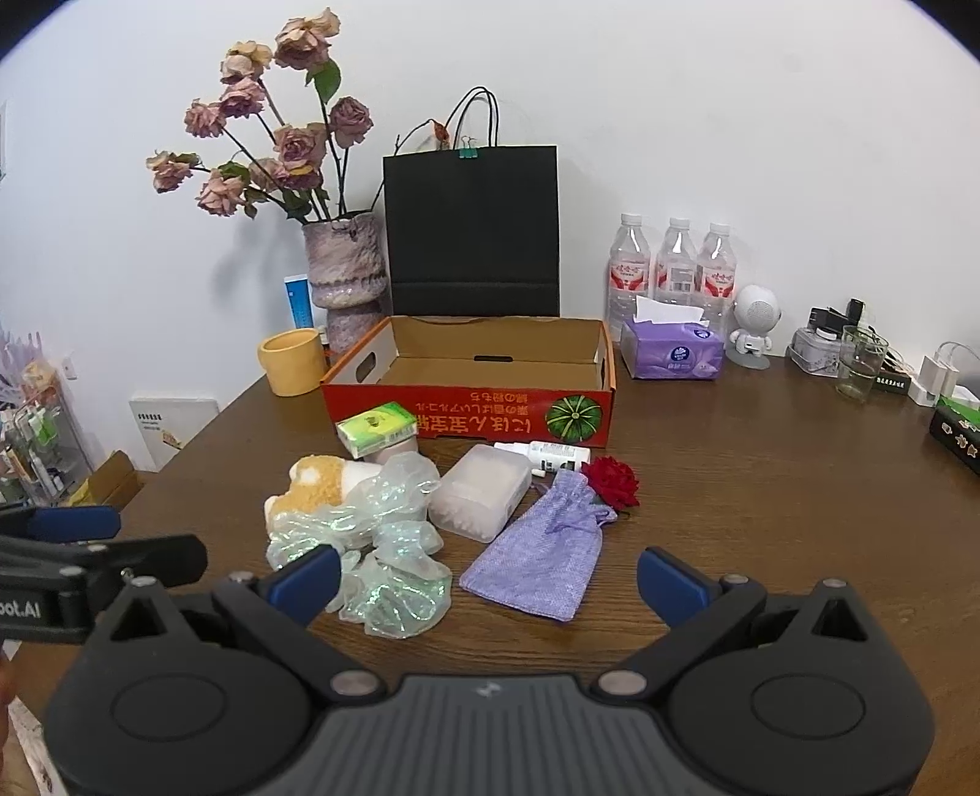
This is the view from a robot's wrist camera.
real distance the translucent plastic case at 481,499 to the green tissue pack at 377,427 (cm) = 12.3
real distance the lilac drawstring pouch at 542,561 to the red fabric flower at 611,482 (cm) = 10.0
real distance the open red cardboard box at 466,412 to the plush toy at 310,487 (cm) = 18.9
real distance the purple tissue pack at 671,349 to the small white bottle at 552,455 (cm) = 28.5
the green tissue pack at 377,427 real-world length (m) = 0.073
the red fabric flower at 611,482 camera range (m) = 0.395
